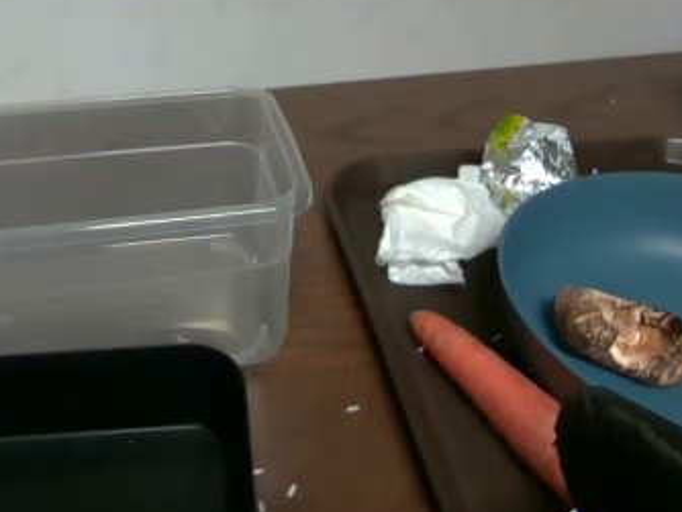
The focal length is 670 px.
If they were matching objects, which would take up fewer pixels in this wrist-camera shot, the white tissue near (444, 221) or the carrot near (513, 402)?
the white tissue
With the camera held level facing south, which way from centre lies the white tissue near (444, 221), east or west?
west
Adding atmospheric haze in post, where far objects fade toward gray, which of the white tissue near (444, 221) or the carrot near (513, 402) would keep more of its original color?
the carrot
